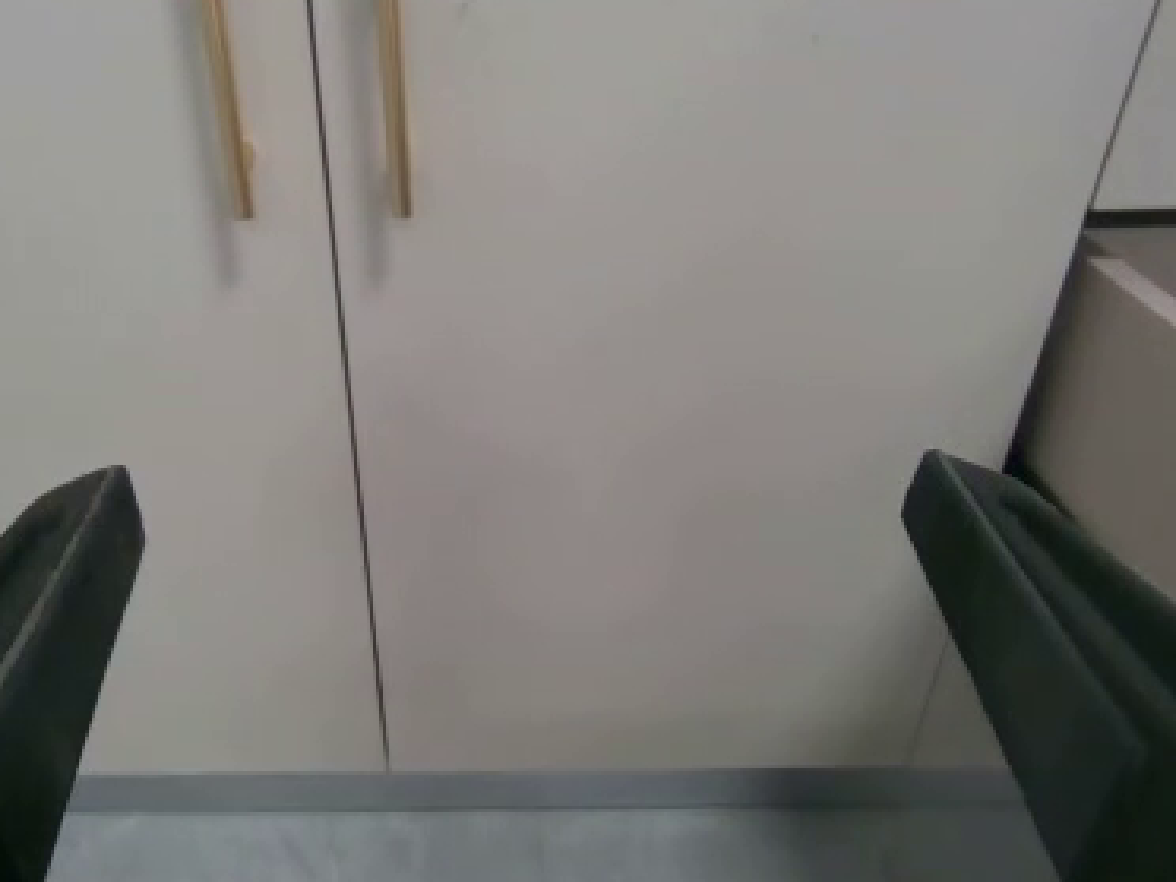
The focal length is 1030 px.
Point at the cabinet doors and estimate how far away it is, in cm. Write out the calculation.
Position in the image: (674, 336)
Edge pixels: (352, 365), (1029, 365)
Size in the image = 1029 − 352 = 677 px
Physical size ≈ 41.3 cm
Depth = focal length × physical size / size in the image = 1030 × 41.3 / 677 = 62.8 cm
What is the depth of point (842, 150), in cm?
54.7
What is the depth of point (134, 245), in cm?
57.5
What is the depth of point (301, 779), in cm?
93.8
